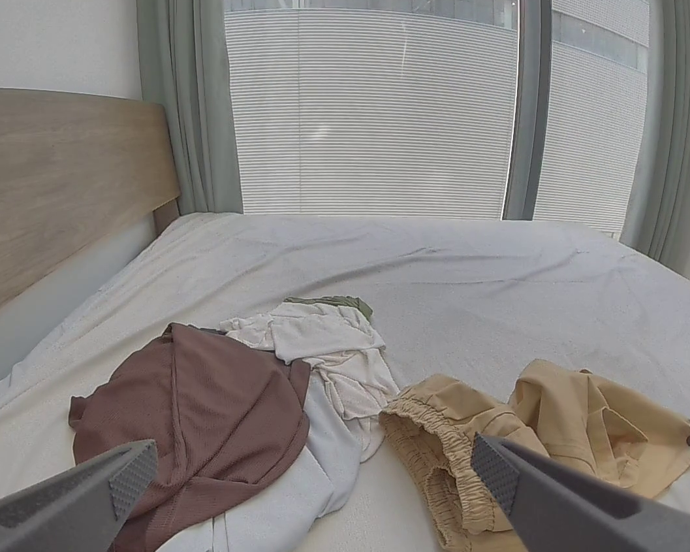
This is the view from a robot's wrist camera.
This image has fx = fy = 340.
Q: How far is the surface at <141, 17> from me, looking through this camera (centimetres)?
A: Estimated at 97.4 centimetres.
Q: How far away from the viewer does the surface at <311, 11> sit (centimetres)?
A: Somewhere near 120.1 centimetres.
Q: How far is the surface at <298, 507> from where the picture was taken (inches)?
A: Around 11.1 inches.
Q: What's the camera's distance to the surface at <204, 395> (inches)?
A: Roughly 15.0 inches from the viewpoint.
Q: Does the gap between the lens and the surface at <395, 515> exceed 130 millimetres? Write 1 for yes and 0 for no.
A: 1
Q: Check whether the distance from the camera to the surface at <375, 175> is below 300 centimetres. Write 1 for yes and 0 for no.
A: 1
